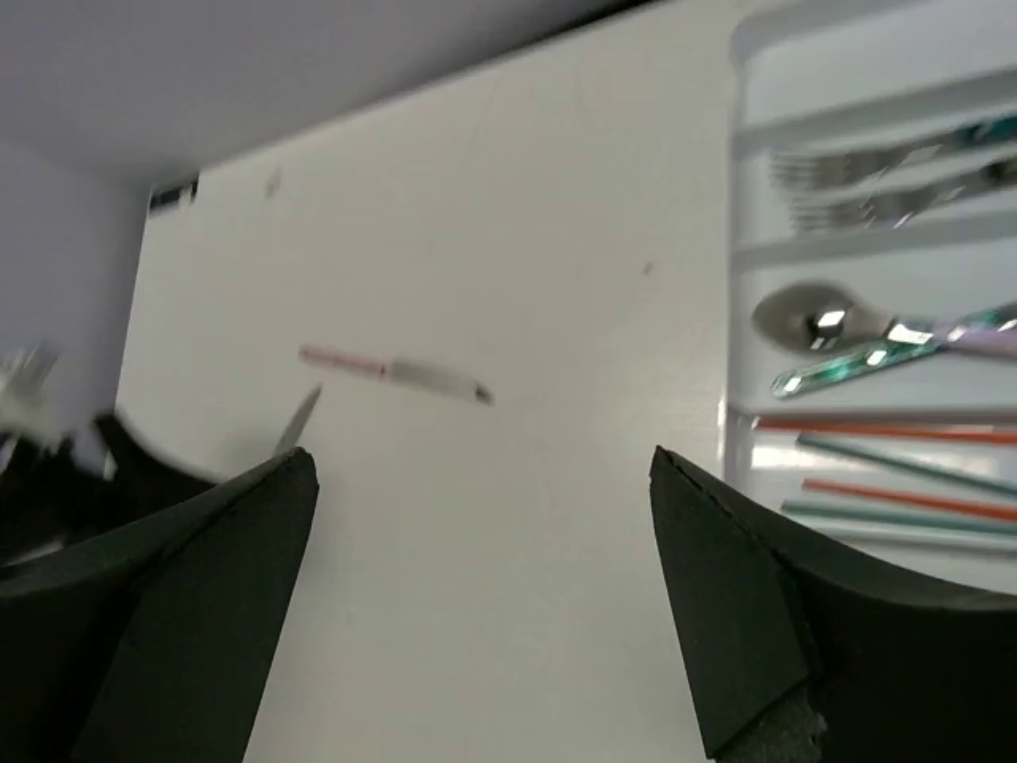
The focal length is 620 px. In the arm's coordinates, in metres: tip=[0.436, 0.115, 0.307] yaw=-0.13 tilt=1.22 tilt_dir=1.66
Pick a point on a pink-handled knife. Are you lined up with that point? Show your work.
Pink-handled knife: at (396, 371)
Going straight down, the gripper lands at: (742, 525)
Error right in the image ≈ -0.284 m
Error up in the image ≈ 0.143 m
Image right, in the arm's axes = (cos(yaw), sin(yaw)) = (cos(-0.13), sin(-0.13)) = (0.992, -0.130)
Image up, in the arm's axes = (-sin(yaw), cos(yaw)) = (0.130, 0.992)
Move = error right · image right + error up · image up = -0.284 · (0.992, -0.130) + 0.143 · (0.130, 0.992) = (-0.263, 0.179) m
New position = tip + move = (0.436, 0.115) + (-0.263, 0.179) = (0.173, 0.294) m
Distance to move = √((-0.263)² + 0.179²) = 0.318 m
Lined up (within 0.02 m)? 0.318 ≥ 0.02, so no
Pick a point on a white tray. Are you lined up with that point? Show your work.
White tray: at (738, 175)
Going straight down, the gripper lands at: (742, 525)
Error right in the image ≈ 0.022 m
Error up in the image ≈ 0.233 m
Image right, in the arm's axes = (cos(yaw), sin(yaw)) = (cos(-0.13), sin(-0.13)) = (0.992, -0.130)
Image up, in the arm's axes = (-sin(yaw), cos(yaw)) = (0.130, 0.992)
Move = error right · image right + error up · image up = 0.022 · (0.992, -0.130) + 0.233 · (0.130, 0.992) = (0.052, 0.228) m
New position = tip + move = (0.436, 0.115) + (0.052, 0.228) = (0.488, 0.343) m
Distance to move = √(0.052² + 0.228²) = 0.234 m
Lined up (within 0.02 m)? 0.234 ≥ 0.02, so no
